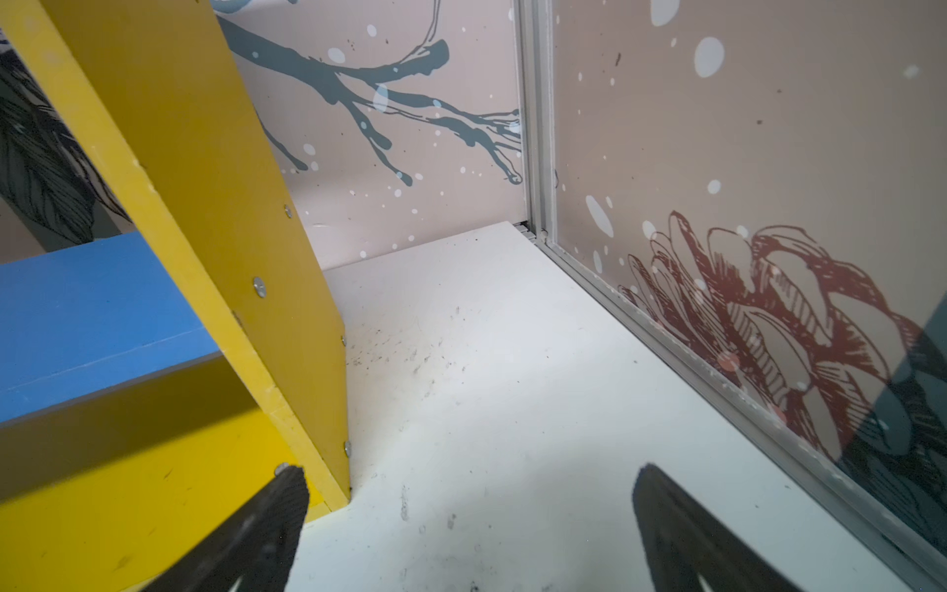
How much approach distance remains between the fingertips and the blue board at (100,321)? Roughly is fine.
7 centimeters
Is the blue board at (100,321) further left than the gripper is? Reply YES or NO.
YES
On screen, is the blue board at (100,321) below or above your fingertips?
above
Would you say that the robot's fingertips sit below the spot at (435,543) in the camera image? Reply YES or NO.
NO
